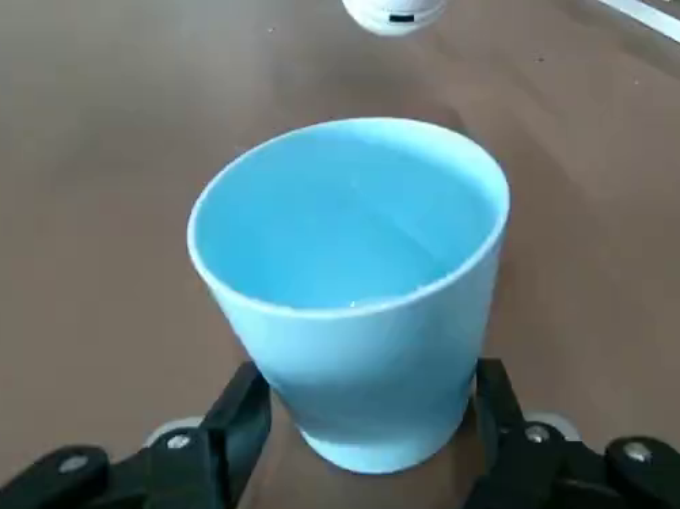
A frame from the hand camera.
- sideways move needed to align with the cup at (356, 287) (m)?
- 0.008m to the left.
- How far in the gripper's pointing direction does the cup at (356, 287) lie beyond the fingertips (m)?
- 0.028m more.
